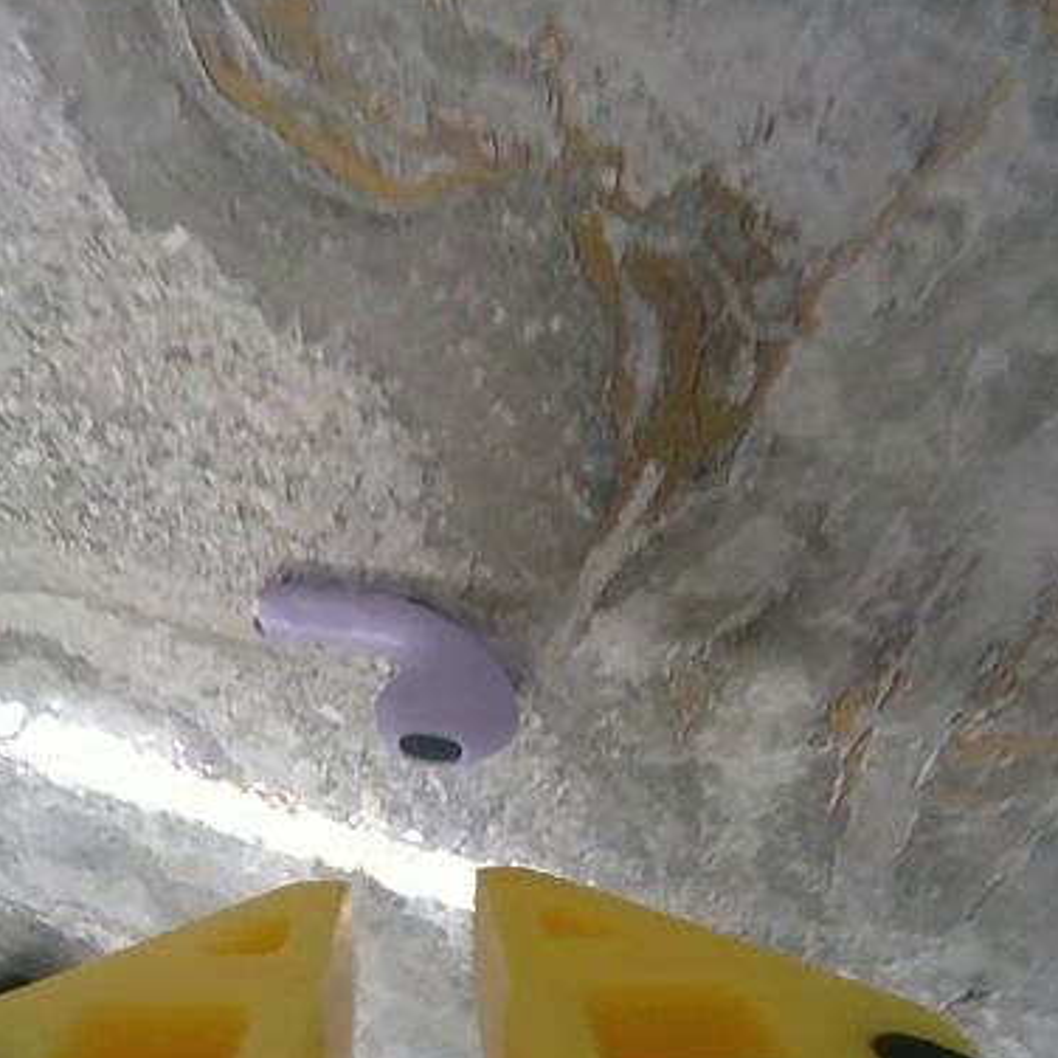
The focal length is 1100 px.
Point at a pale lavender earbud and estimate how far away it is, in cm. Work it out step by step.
Pixel: (448, 704)
Opposite edges: (321, 588), (499, 748)
Size in pixels = √((499 - 321)² + (748 - 588)²) = 239 px
Actual size ≈ 2.7 cm
Depth = focal length · actual size / size in pixels = 1100 · 2.7 / 239 = 12.4 cm
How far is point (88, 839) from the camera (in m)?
0.144
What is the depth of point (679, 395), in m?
0.116
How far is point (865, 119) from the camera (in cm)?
10.6
